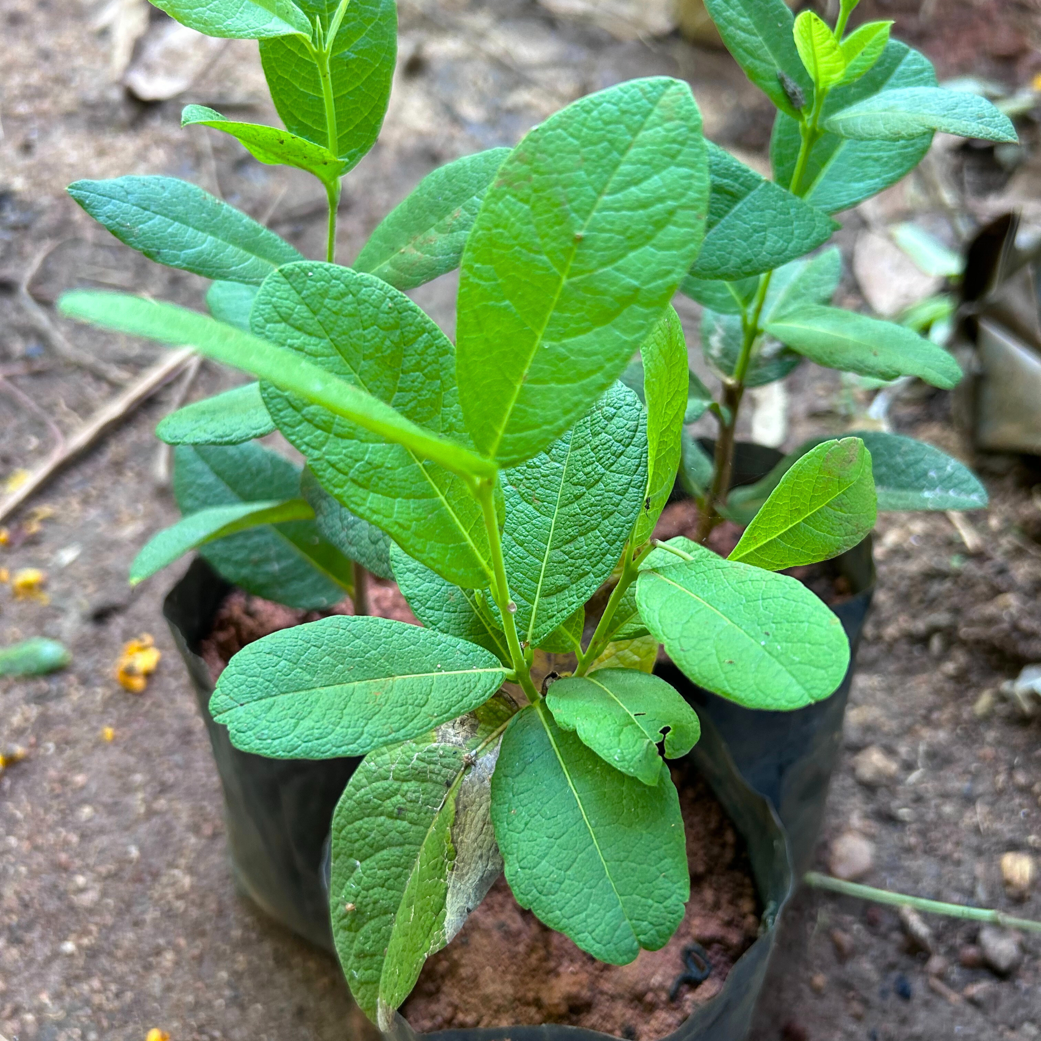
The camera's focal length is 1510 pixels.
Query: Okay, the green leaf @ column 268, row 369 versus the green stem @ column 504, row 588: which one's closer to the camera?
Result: That would be the green leaf.
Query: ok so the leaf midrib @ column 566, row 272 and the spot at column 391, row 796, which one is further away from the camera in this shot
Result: The more distant is the spot at column 391, row 796.
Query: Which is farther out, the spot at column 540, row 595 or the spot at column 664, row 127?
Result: The spot at column 540, row 595 is further.
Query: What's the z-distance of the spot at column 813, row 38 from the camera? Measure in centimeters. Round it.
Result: 32 centimeters.
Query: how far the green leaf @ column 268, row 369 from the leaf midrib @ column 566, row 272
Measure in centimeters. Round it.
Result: Estimated: 6 centimeters.
